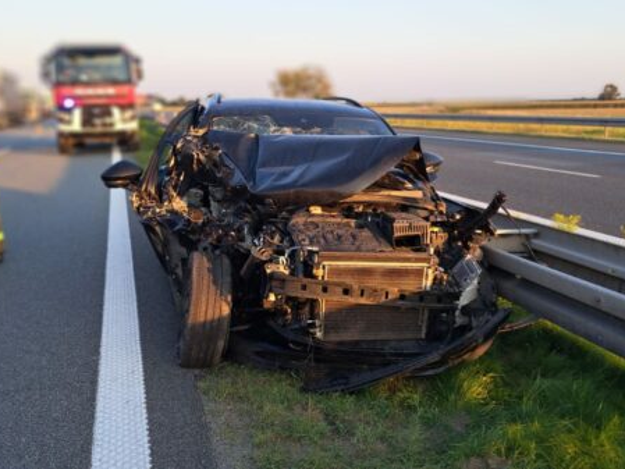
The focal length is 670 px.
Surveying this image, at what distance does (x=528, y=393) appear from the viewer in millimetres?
3576

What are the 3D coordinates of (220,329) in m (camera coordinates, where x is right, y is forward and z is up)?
(-0.53, 3.86, -0.54)

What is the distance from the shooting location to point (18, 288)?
235 inches

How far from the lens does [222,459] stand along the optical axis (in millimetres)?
3025

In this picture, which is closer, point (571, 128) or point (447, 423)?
point (447, 423)

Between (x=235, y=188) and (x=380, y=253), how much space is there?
4.09 ft

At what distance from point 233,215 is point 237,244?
13.9 inches

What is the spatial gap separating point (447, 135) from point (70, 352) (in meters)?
11.4

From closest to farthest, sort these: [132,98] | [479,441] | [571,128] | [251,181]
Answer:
[479,441] < [251,181] < [571,128] < [132,98]

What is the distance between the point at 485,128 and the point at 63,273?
535 inches

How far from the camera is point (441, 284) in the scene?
3781 mm

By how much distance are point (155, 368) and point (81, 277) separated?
2452mm

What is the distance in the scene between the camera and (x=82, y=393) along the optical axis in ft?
12.4

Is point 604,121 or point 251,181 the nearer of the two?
point 251,181

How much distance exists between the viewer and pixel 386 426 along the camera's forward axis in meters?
3.34

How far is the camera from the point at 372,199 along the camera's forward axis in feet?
14.0

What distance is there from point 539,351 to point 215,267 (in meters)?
2.06

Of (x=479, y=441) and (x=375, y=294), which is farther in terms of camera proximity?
(x=375, y=294)

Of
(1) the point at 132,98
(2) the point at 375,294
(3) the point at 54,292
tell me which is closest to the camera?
(2) the point at 375,294

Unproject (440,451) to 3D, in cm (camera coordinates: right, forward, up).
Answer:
(59, 309, -100)

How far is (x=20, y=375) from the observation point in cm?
405

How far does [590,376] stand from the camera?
3.78 meters

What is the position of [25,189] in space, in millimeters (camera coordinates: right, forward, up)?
(-5349, 12543, 831)
